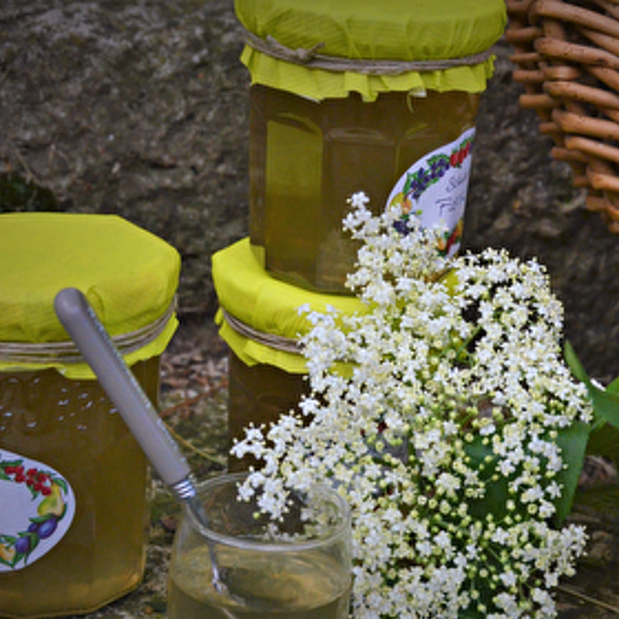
From where the picture was taken, the string tied around jar lid at (23,348) is about 51.4cm away.
